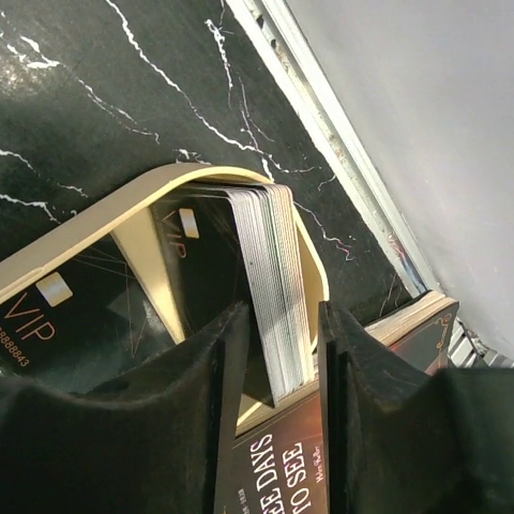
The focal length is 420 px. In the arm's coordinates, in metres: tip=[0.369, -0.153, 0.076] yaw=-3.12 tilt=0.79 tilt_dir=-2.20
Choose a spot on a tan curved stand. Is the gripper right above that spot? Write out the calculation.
Tan curved stand: pixel (102, 214)
Spot straight below the gripper: (276, 304)
Gap right in the picture ≈ -0.050 m
Gap up in the picture ≈ 0.032 m
Picture right, in the arm's axes = (cos(yaw), sin(yaw)) = (cos(-3.12), sin(-3.12)) = (-1.000, -0.022)
Picture up, in the arm's axes = (-sin(yaw), cos(yaw)) = (0.022, -1.000)
Move = gap right * picture right + gap up * picture up = -0.050 * (-1.000, -0.022) + 0.032 * (0.022, -1.000) = (0.051, -0.031) m
New position = tip + move = (0.369, -0.153) + (0.051, -0.031) = (0.420, -0.184) m
Length of the move = sqrt(0.051^2 + (-0.031)^2) = 0.060 m
Lined up (within 0.02 m)? 0.060 >= 0.02, so no
